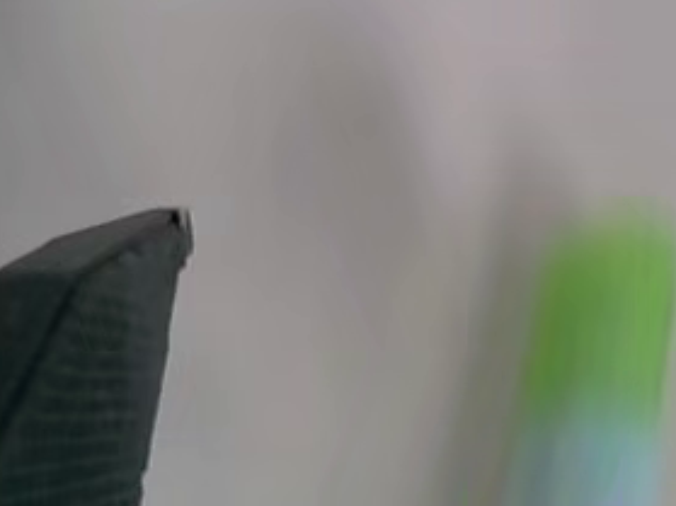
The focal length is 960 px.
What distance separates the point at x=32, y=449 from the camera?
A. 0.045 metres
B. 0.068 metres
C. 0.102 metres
B.

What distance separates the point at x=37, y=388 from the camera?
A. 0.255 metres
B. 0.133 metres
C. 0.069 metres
C.

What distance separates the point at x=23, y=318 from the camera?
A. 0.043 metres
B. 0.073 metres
B.

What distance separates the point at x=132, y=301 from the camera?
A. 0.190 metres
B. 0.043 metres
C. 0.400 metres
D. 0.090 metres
D.

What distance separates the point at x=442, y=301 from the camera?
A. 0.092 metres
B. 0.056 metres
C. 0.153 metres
C.

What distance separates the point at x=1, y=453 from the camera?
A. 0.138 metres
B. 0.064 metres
B.

